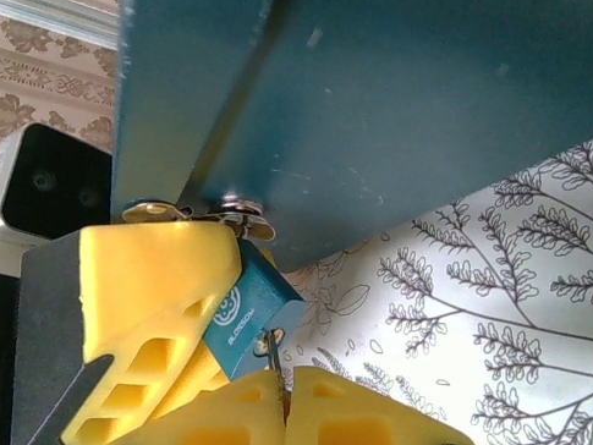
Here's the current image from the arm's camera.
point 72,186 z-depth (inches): 6.8
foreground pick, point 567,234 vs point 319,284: point 567,234
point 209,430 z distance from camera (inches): 2.9
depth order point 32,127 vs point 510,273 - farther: point 32,127
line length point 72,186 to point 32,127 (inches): 1.0
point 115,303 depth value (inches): 4.0
